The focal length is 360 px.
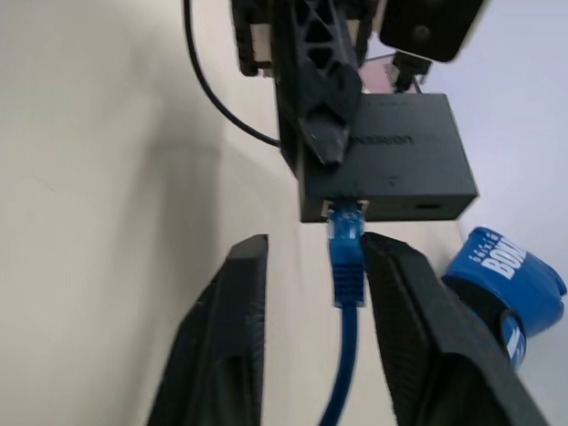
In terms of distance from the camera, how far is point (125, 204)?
18.8cm

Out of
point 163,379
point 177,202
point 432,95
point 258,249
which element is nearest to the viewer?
point 163,379

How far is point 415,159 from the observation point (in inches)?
4.71

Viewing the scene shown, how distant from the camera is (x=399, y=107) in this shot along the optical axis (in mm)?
131

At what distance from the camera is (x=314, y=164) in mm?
110

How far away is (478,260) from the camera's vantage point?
0.478 meters

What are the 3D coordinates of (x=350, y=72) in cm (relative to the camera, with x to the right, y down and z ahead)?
(2.0, -4.3, 11.1)

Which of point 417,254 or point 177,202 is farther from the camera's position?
point 177,202

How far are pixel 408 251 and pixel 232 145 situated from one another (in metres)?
0.222

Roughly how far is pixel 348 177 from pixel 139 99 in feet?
0.577

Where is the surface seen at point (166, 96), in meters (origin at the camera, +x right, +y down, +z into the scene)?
(-0.082, -0.082, 0.250)

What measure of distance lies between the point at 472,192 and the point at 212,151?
0.620ft

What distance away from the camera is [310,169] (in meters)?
0.109

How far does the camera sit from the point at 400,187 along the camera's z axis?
113 millimetres

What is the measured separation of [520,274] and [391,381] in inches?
18.76

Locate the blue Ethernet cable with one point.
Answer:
(346,267)

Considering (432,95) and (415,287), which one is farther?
(432,95)

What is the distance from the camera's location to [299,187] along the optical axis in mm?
117
